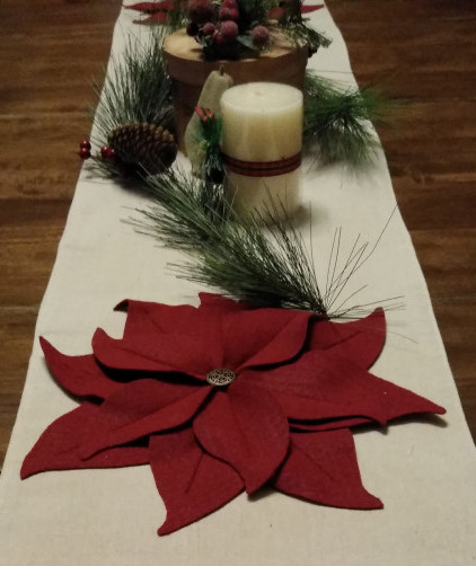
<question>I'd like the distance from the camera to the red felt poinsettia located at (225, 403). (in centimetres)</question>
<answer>The red felt poinsettia located at (225, 403) sits about 89.9 centimetres away.</answer>
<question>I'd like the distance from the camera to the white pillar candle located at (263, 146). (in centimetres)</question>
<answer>The white pillar candle located at (263, 146) sits about 109.5 centimetres away.</answer>
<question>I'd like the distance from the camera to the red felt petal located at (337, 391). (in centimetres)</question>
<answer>The red felt petal located at (337, 391) sits about 91.2 centimetres away.</answer>
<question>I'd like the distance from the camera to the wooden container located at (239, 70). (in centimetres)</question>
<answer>The wooden container located at (239, 70) sits about 117.4 centimetres away.</answer>
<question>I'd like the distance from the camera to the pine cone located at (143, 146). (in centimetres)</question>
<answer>The pine cone located at (143, 146) sits about 120.0 centimetres away.</answer>
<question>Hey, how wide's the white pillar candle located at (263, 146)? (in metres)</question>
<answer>Best guess: 0.074 metres.</answer>
